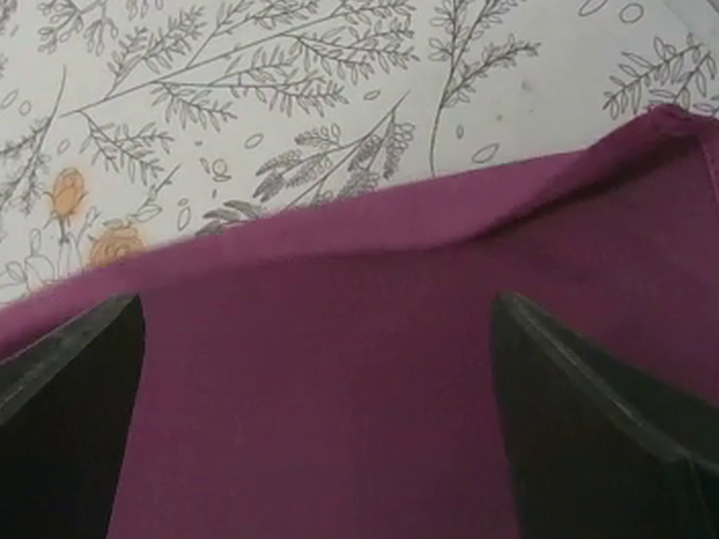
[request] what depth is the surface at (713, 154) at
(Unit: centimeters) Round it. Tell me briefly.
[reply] Depth: 22 cm.
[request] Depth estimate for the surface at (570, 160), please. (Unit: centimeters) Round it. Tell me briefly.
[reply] That's 24 cm.
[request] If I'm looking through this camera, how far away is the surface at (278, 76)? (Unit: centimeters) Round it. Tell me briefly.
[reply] It's 28 cm away.
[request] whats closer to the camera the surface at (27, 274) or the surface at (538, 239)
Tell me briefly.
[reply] The surface at (538, 239).
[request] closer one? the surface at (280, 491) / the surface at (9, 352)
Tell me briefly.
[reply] It's the surface at (280, 491).
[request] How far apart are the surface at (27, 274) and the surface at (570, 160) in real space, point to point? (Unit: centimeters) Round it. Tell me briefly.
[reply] It comes to 22 cm.
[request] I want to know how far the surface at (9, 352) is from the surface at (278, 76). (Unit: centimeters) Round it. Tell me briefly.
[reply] Best guess: 16 cm.
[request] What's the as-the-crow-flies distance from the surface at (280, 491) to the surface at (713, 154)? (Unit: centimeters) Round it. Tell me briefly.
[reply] They're about 17 cm apart.
